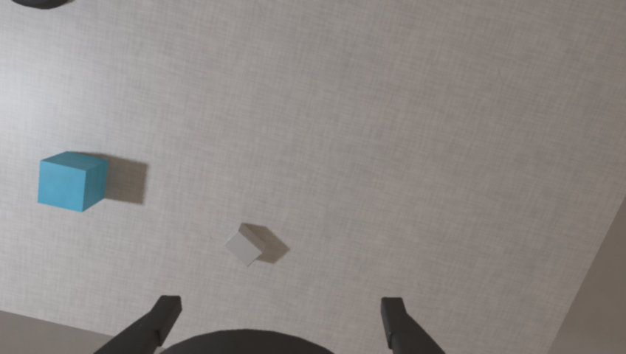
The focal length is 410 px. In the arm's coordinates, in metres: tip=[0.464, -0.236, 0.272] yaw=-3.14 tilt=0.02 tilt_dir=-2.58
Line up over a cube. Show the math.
Cube: pixel (71, 181)
Where the gripper would land: (304, 152)
Offset right in the picture ~ -0.253 m
Offset up in the picture ~ -0.020 m
Picture right, in the arm's axes = (cos(yaw), sin(yaw)) = (cos(-3.14), sin(-3.14)) = (-1.000, -0.002)
Picture up, in the arm's axes = (-sin(yaw), cos(yaw)) = (0.002, -1.000)
Move = offset right * picture right + offset up * picture up = -0.253 * (-1.000, -0.002) + (-0.020) * (0.002, -1.000) = (0.253, 0.021) m
Target = tip + move = (0.464, -0.236) + (0.253, 0.021) = (0.717, -0.215) m
Length of the move = sqrt(0.253**2 + 0.021**2) = 0.254 m
Lined up already (within 0.02 m)? 0.254 >= 0.02, so no
